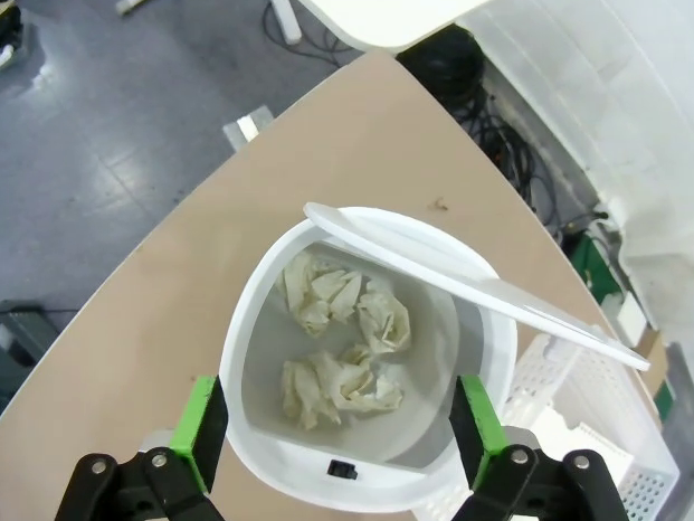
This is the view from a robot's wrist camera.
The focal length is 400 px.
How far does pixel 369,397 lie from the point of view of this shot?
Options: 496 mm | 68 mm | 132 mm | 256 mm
256 mm
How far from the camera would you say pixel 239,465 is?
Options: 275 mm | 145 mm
275 mm
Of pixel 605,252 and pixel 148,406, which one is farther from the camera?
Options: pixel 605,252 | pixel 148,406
pixel 605,252
